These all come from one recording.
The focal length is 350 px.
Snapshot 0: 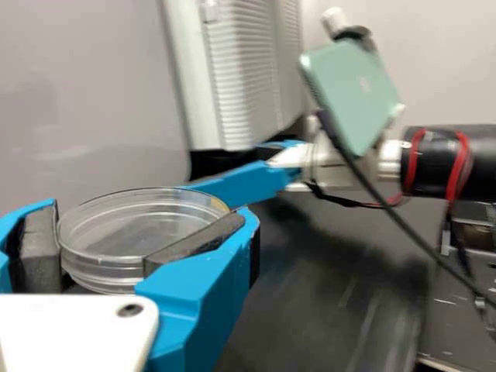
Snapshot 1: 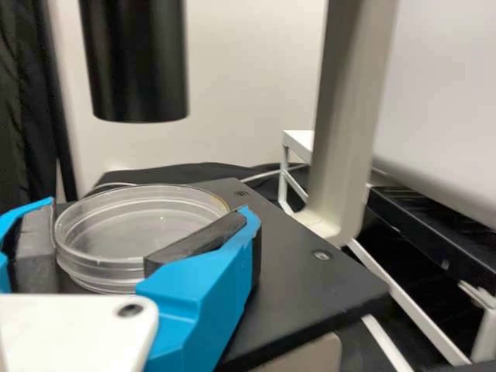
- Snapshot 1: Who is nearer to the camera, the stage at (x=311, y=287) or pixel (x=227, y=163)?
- The stage at (x=311, y=287)
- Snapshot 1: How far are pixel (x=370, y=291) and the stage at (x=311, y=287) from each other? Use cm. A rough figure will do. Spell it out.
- Three centimetres
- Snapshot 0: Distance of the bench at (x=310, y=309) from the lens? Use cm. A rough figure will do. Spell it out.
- Twenty-three centimetres
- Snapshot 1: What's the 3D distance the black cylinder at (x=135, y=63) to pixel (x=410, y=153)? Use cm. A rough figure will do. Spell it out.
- Twenty-five centimetres
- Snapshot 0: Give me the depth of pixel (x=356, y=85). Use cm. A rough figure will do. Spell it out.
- Twenty-four centimetres
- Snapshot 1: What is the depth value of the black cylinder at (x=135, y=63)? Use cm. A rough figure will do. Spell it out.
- Fourteen centimetres
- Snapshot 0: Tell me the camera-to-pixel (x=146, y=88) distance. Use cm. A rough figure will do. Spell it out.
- Thirty-eight centimetres
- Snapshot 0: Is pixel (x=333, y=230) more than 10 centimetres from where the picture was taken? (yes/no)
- Yes
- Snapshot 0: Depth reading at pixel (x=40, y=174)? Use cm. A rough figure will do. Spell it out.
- Twenty-eight centimetres
